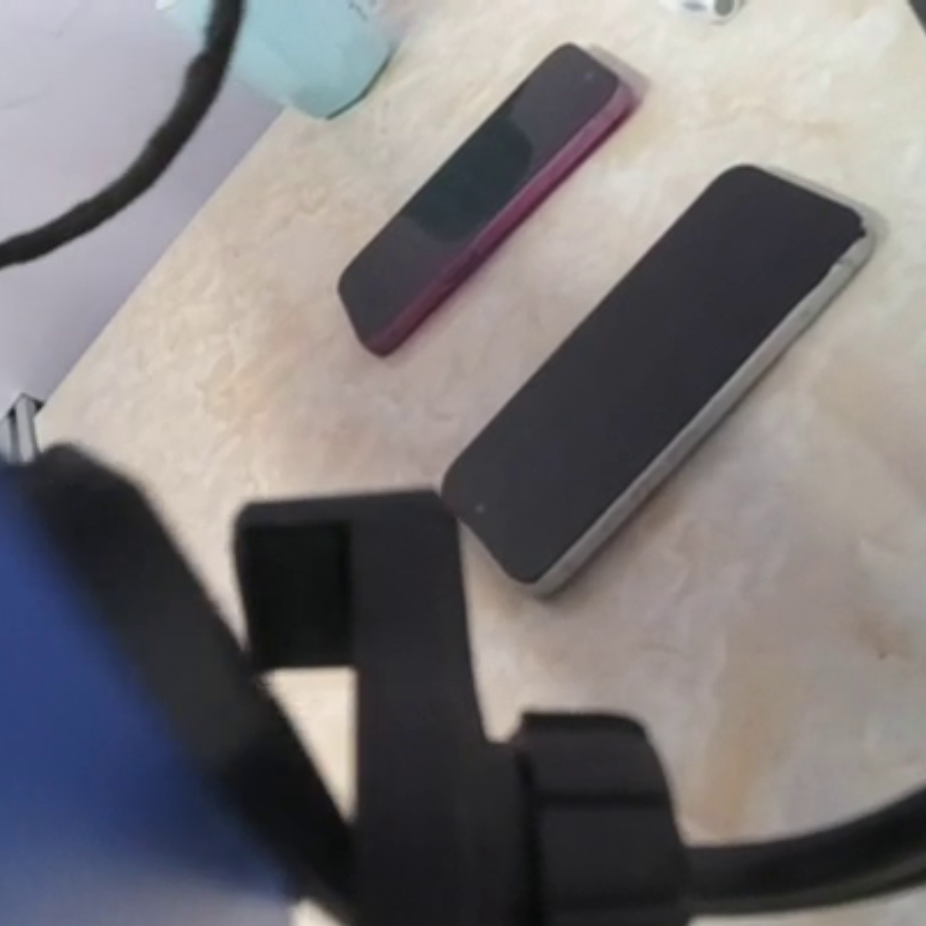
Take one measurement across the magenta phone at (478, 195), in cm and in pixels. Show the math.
Physical span ≈ 14.4 cm
Edges: (352, 324), (605, 68)
Span in pixels = √((605 − 352)² + (324 − 68)²) = 360 px
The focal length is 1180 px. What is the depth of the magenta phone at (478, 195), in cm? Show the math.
Depth = focal length × physical span ÷ span in pixels = 1180 × 14.4 ÷ 360 = 47.2 cm
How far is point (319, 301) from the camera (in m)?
0.536
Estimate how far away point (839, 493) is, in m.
0.281
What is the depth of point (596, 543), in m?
0.329
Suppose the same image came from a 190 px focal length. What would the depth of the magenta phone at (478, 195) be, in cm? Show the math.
Depth = focal length × physical span ÷ span in pixels = 190 × 14.4 ÷ 360 = 7.6 cm
